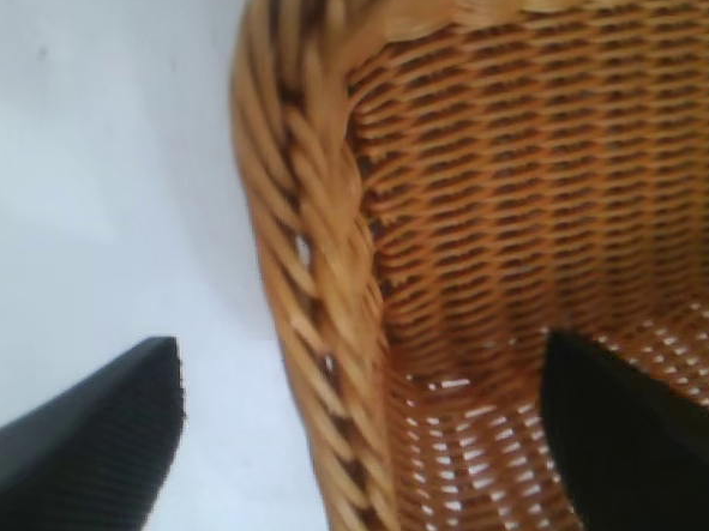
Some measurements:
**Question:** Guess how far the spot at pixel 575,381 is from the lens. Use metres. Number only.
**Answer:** 0.109

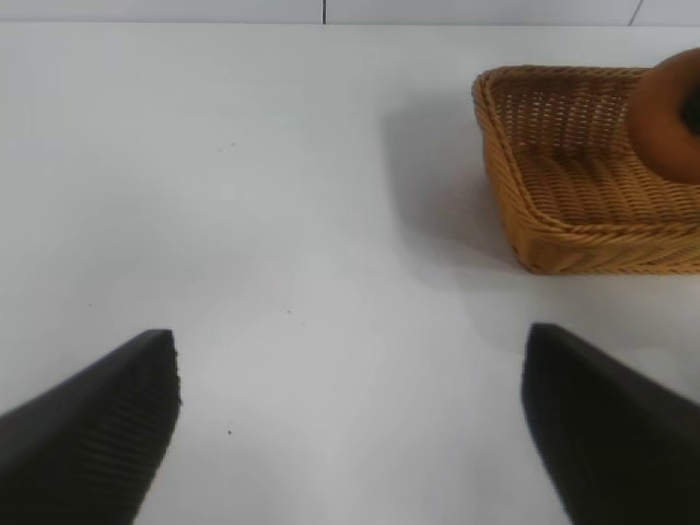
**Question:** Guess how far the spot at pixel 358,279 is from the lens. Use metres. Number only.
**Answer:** 0.440

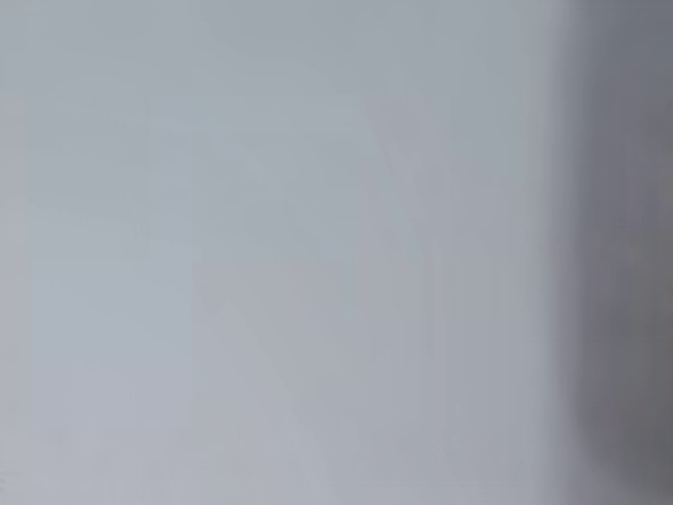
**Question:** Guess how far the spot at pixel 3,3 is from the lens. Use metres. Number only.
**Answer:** 0.307

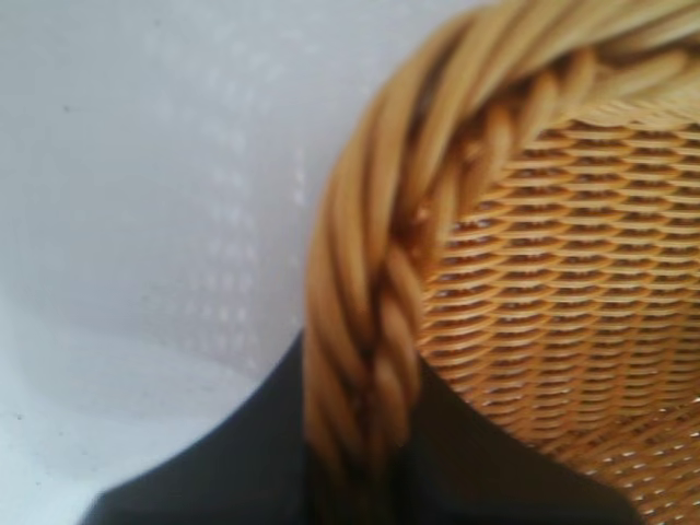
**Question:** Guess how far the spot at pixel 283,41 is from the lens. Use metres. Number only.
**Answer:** 0.145

